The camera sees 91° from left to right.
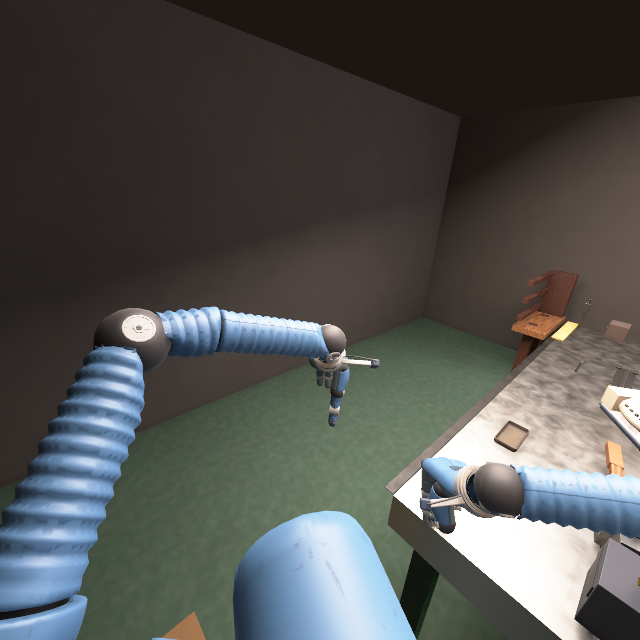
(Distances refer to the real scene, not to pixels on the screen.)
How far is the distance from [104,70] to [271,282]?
1.413 m

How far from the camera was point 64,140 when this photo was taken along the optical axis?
4.519 feet

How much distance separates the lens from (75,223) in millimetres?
1494

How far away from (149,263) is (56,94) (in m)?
0.790

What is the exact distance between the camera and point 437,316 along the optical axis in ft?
13.238

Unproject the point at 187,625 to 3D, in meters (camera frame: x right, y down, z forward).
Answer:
(-0.440, 1.015, 1.035)

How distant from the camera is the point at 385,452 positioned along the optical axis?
6.548 ft

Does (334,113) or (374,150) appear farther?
(374,150)

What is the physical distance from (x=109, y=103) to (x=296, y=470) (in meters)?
2.098

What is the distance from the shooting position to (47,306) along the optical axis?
1526 millimetres

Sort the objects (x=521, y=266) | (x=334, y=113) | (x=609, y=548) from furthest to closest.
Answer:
(x=521, y=266)
(x=334, y=113)
(x=609, y=548)

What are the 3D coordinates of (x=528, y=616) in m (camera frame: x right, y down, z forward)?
(0.420, 0.598, 0.628)

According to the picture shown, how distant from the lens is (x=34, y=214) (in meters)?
1.390

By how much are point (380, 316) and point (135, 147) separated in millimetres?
2671

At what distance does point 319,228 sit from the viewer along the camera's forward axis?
2.512 metres

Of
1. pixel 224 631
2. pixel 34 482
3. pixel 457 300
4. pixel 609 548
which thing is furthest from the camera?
pixel 457 300

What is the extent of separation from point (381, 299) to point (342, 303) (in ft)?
2.054

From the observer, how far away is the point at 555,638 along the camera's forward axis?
59.6cm

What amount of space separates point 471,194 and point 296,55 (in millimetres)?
2336

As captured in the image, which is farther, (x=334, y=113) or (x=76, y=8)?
(x=334, y=113)

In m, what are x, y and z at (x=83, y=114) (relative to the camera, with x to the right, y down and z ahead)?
(-1.056, -0.917, 1.391)

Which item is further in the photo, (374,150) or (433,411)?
(374,150)

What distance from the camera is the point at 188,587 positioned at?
1.281 m
